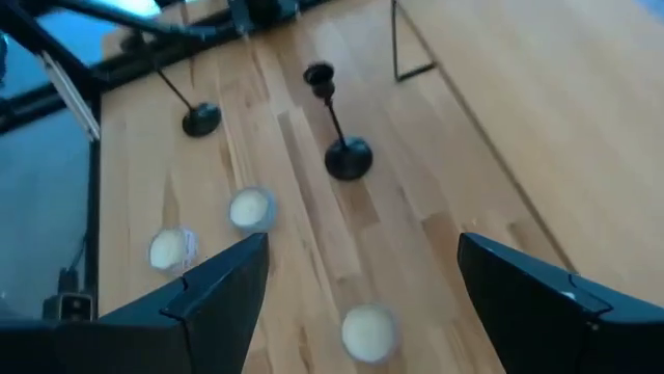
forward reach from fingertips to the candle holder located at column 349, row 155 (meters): 0.358
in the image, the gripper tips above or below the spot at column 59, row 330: above
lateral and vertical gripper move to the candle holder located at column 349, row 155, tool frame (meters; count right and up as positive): 0.004, -0.068
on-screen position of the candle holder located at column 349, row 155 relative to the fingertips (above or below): above
